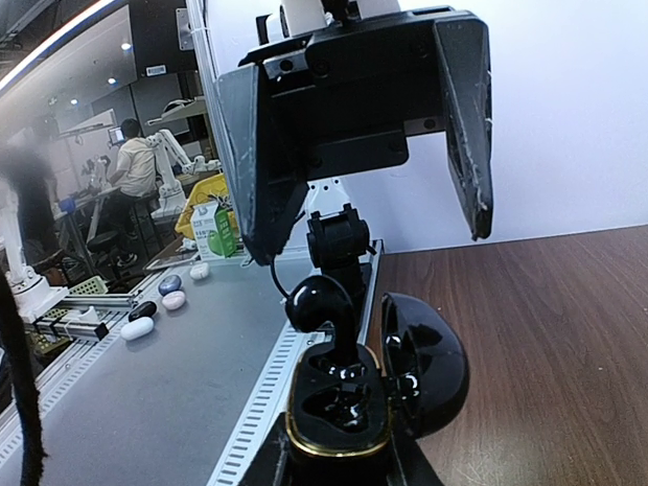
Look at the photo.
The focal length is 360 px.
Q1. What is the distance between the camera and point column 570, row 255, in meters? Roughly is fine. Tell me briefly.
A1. Point column 570, row 255 appears at a camera distance of 0.53 m.

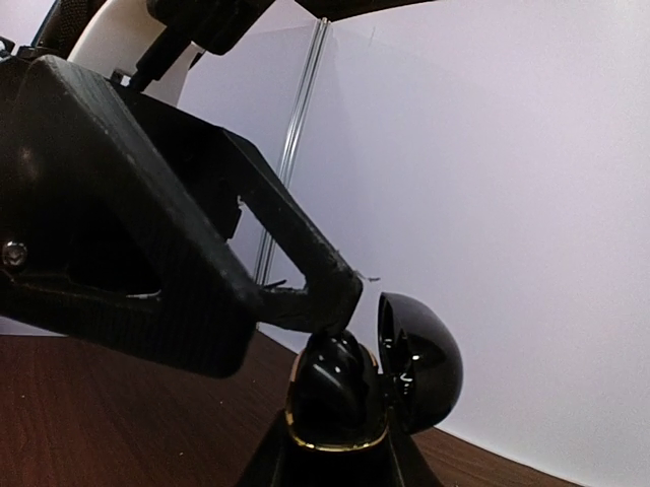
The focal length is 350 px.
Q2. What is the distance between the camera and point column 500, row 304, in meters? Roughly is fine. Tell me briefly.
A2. Point column 500, row 304 appears at a camera distance of 0.55 m.

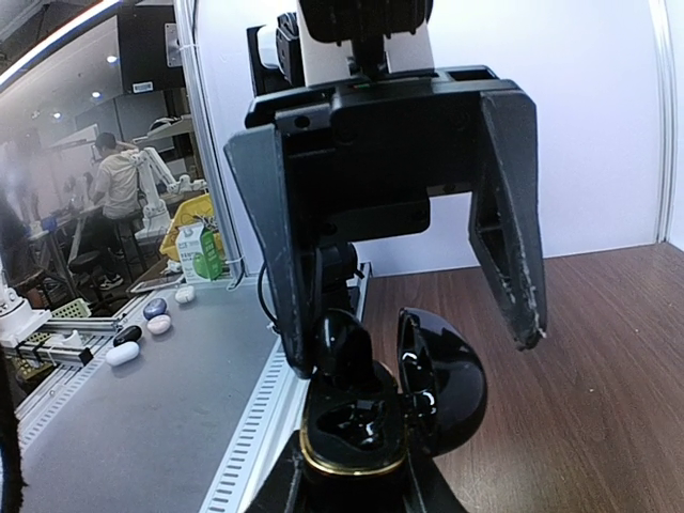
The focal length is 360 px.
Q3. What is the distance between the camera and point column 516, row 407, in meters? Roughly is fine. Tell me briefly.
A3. Point column 516, row 407 appears at a camera distance of 0.35 m.

